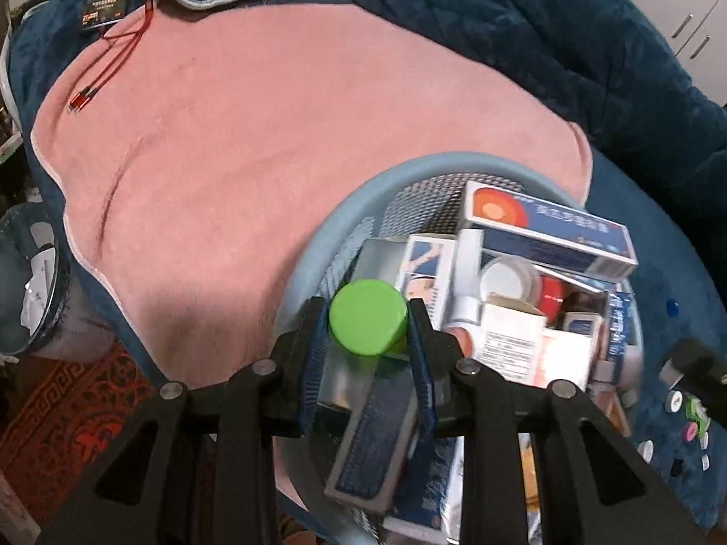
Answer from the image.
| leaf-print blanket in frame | No. |
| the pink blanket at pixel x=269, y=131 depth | 23.9 centimeters. |
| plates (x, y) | No plates in view. |
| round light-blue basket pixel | x=352, y=203 |
